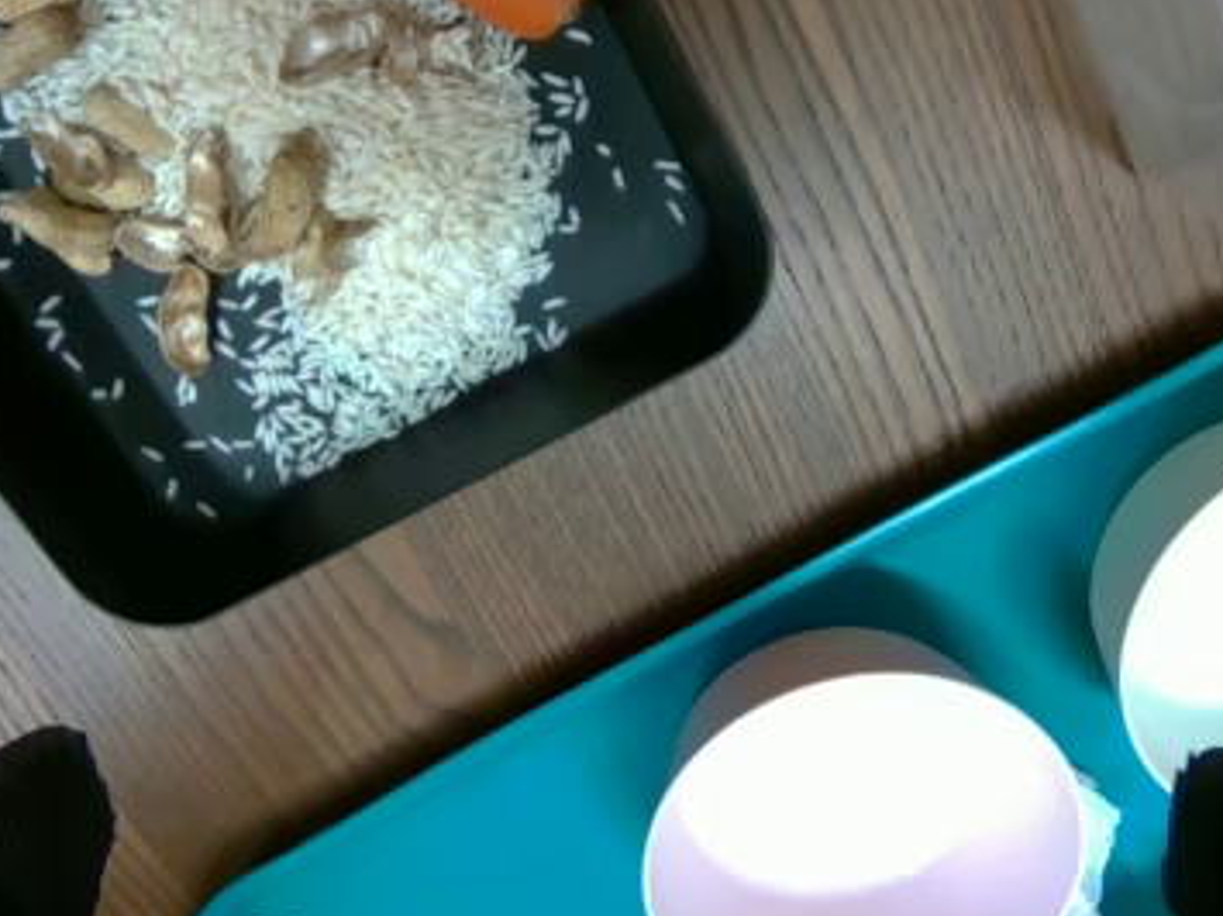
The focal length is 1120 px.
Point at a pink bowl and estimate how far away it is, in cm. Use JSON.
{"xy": [862, 845], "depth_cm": 34.9}
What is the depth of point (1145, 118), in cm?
28.5
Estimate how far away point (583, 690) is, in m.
0.321
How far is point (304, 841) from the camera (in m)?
0.332
